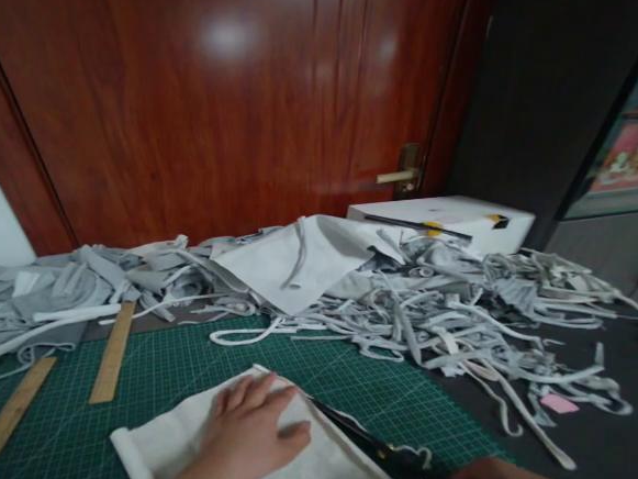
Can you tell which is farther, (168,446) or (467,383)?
(467,383)

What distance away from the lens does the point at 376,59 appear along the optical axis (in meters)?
0.83

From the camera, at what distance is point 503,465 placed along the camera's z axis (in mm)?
275

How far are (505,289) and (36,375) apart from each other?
28.86 inches

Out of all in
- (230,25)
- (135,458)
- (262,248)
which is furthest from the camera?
(230,25)

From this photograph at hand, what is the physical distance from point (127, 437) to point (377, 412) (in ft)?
0.88

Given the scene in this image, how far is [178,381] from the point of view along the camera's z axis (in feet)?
1.29

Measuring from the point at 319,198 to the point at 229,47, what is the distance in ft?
1.50

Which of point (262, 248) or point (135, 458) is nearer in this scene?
point (135, 458)

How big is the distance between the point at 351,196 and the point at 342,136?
0.20m

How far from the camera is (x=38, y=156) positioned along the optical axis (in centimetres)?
62.3

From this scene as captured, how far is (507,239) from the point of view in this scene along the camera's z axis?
839 millimetres

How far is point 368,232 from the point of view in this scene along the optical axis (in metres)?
0.59

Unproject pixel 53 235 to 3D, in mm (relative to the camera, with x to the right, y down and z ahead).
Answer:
(-581, -14, 684)

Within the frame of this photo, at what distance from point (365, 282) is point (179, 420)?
1.190ft

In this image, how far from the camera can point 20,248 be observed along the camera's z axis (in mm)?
670

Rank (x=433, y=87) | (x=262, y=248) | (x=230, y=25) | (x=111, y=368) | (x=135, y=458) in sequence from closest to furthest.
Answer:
(x=135, y=458) → (x=111, y=368) → (x=262, y=248) → (x=230, y=25) → (x=433, y=87)

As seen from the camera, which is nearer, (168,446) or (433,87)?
(168,446)

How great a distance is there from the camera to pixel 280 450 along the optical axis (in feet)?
0.95

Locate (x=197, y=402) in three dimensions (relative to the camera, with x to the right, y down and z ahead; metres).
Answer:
(-0.139, 0.251, 0.361)

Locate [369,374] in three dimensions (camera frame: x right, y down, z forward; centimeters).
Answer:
(6.2, 23.1, 43.7)

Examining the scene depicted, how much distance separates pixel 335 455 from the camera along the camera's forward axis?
319 millimetres

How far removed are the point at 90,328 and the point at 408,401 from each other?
476mm
